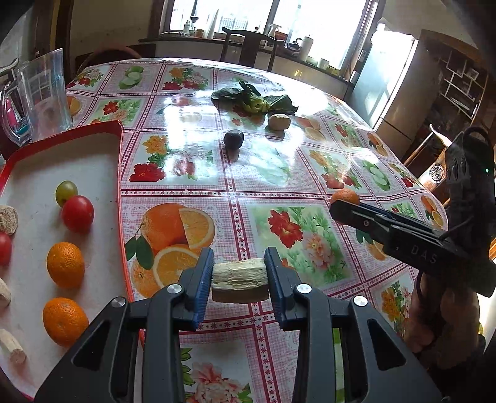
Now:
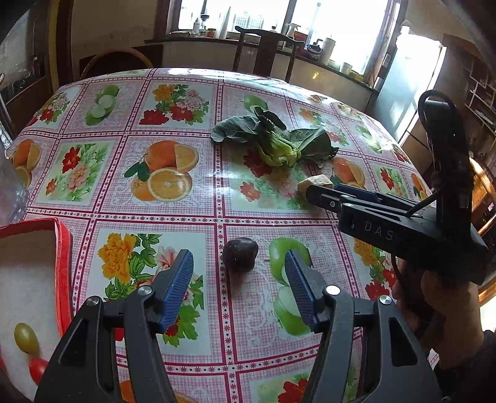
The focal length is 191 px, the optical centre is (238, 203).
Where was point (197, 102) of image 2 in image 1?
[200, 79]
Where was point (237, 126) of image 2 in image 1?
[227, 91]
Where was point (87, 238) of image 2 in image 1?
[133, 139]
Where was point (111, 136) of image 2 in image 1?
[141, 95]
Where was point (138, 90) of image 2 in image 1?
[157, 70]
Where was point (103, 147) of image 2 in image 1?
[137, 100]
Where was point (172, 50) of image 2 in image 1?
[164, 48]
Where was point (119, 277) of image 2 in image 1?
[158, 152]
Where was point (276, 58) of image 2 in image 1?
[258, 56]
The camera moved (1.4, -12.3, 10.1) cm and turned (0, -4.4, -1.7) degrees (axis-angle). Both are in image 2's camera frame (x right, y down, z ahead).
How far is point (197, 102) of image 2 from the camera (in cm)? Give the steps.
In image 1: (200, 79)
Lens distortion: too large to triangulate
Depth ≈ 25.2 cm
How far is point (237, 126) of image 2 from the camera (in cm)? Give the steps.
In image 1: (227, 91)
Lens distortion: too large to triangulate
Depth ≈ 23.8 cm
